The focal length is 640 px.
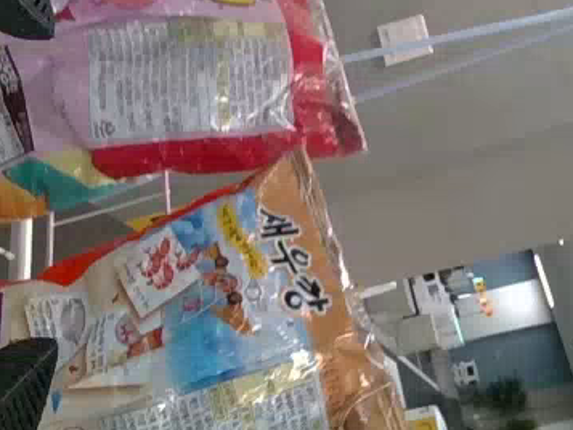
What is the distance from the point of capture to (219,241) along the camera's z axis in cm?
27.3

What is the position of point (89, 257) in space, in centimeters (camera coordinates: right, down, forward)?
(-9.1, 1.9, 29.6)

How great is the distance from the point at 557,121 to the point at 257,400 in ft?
4.13

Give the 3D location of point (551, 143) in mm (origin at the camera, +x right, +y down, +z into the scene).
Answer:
(582, -158, 1369)

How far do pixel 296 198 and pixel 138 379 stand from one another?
0.10m

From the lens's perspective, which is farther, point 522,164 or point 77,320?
point 522,164

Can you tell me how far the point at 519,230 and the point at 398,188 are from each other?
0.52 metres

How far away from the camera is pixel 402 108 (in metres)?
1.45

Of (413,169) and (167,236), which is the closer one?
(167,236)

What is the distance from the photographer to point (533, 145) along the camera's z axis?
1.37 meters

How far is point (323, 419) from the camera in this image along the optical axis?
249 millimetres

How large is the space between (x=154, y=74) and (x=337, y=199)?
1.18 meters

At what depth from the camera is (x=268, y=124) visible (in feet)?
1.02

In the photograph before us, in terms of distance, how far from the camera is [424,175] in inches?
56.77

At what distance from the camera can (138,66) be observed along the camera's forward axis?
1.009 ft

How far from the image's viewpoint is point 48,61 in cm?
30.6

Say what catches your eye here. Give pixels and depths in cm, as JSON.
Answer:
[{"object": "orange bag", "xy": [214, 366], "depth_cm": 24.6}]

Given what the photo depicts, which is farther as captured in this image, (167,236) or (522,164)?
(522,164)
